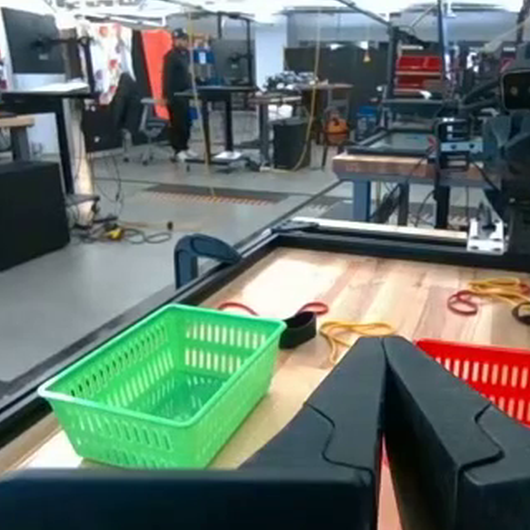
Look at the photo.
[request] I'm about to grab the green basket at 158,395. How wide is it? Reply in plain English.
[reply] In reality, the green basket at 158,395 is 169 mm wide.
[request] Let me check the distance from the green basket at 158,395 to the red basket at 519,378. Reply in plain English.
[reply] The straight-line distance between the green basket at 158,395 and the red basket at 519,378 is 282 mm.
